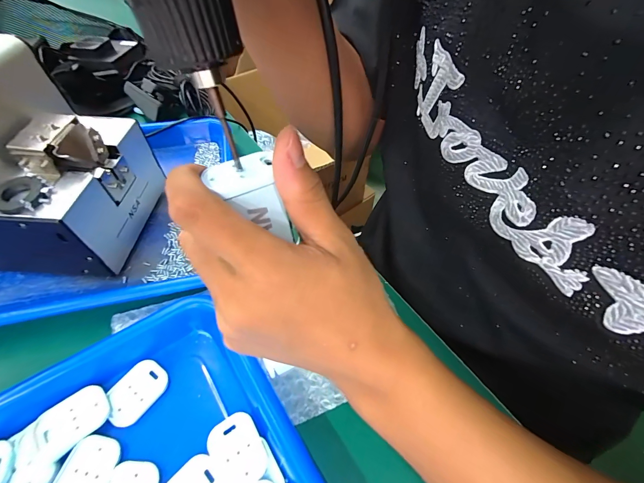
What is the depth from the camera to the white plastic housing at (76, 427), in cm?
19.8
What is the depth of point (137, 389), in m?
0.211
